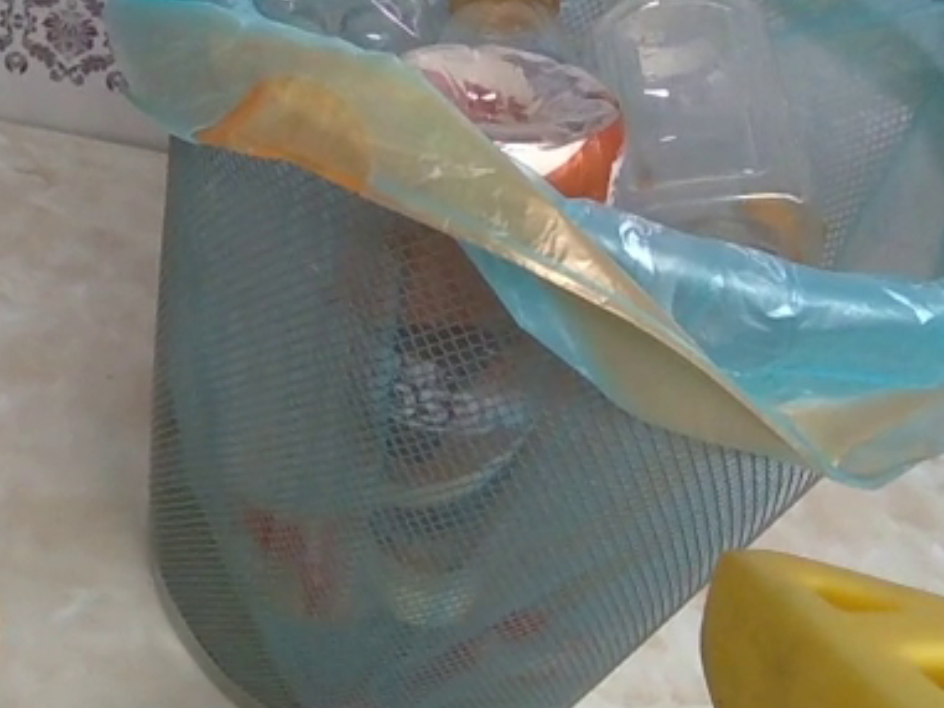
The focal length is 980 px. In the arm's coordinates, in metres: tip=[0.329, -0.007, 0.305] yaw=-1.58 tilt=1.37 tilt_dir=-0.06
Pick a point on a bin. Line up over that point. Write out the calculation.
Bin: pixel (382, 454)
Going straight down, the gripper lands: below the image
Gap right in the image ≈ 0.033 m
Gap up in the image ≈ 0.101 m
Image right, in the arm's axes = (cos(yaw), sin(yaw)) = (cos(-1.58), sin(-1.58)) = (-0.009, -1.000)
Image up, in the arm's axes = (-sin(yaw), cos(yaw)) = (1.000, -0.009)
Move = gap right · image right + gap up · image up = 0.033 · (-0.009, -1.000) + 0.101 · (1.000, -0.009) = (0.101, -0.034) m
Target = tip + move = (0.329, -0.007) + (0.101, -0.034) = (0.430, -0.041) m
Length of the move = √(0.101² + (-0.034)²) = 0.107 m
Already lined up (within 0.02 m)? 0.107 ≥ 0.02, so no
